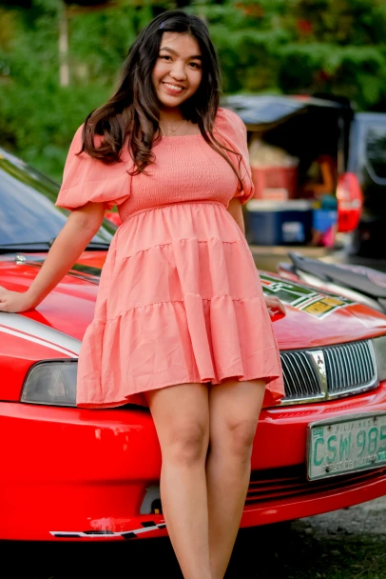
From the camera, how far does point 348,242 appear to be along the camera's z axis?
33.5ft

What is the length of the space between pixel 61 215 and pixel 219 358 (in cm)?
163

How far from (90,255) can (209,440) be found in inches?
48.1

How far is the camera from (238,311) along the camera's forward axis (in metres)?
2.91

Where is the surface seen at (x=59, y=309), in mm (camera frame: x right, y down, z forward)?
(-413, 60, 3162)

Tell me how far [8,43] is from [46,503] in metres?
16.7

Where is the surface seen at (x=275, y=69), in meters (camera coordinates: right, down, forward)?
(1.24, -3.31, 15.51)

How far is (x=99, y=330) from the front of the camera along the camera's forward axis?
2.92 metres

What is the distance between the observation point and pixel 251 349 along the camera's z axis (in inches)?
114

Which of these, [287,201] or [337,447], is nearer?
[337,447]

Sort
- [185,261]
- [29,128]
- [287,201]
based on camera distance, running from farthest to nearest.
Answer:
[29,128] → [287,201] → [185,261]

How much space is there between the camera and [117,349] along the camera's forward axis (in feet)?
9.48

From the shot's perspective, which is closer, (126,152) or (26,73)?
(126,152)

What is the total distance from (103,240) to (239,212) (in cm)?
105

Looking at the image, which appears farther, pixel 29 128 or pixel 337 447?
pixel 29 128

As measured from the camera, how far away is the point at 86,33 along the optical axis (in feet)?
50.0

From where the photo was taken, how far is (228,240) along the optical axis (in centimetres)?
295

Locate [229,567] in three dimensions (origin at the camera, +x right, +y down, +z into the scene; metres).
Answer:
(0.13, 0.99, 3.66)

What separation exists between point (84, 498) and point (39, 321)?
1.77 ft

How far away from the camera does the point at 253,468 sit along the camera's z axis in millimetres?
3085

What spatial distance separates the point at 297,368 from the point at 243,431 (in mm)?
455

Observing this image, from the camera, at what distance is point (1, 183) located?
13.9 feet

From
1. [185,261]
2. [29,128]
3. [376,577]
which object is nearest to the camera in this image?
[185,261]
